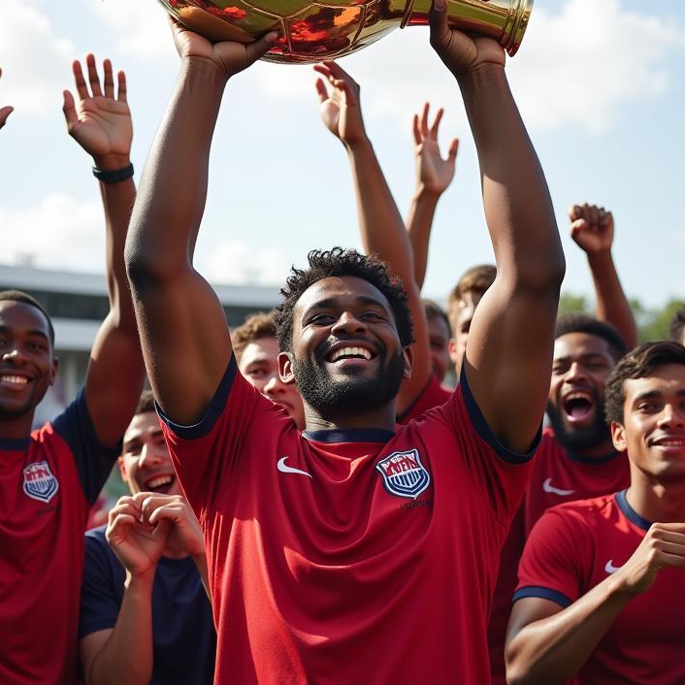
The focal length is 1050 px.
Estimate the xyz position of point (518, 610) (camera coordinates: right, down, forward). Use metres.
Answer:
(0.60, 0.92, 3.65)

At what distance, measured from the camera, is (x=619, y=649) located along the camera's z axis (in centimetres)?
368

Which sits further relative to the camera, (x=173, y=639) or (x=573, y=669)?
(x=173, y=639)

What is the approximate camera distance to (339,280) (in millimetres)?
3256

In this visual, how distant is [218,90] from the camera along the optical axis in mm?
2830

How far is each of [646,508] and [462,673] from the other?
1.59 meters

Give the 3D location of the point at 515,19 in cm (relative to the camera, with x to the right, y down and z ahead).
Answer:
(49, -92, 295)

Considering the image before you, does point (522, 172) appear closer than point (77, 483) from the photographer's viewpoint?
Yes

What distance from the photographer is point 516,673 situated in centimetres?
351

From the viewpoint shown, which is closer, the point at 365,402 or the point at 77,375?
the point at 365,402

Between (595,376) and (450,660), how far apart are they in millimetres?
2641

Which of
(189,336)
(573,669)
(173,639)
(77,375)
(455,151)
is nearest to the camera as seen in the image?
(189,336)

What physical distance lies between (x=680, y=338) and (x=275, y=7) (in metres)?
3.32

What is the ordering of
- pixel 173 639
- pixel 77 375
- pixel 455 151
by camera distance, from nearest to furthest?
pixel 173 639, pixel 455 151, pixel 77 375

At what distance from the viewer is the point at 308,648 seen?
8.43 feet

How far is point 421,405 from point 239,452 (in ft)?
5.83

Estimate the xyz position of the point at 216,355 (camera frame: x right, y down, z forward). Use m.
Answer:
(-0.33, 0.03, 2.78)

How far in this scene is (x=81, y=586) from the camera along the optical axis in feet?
13.6

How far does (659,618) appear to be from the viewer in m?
3.67

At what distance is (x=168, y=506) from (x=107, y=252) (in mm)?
1233

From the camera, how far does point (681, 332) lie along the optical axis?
537 cm

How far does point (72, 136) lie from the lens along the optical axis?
13.7 ft

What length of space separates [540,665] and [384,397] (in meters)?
1.10
